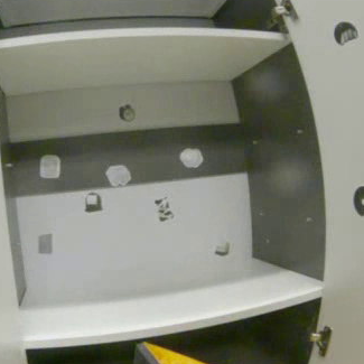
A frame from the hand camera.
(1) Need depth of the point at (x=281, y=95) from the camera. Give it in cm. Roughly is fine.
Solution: Depth: 59 cm.
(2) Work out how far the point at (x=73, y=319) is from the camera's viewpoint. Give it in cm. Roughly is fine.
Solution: It's roughly 45 cm from the lens.
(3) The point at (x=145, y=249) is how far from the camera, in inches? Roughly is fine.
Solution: 27 in or so.
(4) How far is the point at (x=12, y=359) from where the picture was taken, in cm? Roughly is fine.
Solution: That's 29 cm.
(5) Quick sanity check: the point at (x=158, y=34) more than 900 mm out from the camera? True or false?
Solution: false
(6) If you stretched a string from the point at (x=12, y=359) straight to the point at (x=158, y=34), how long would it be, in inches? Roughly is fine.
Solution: Around 19 in.
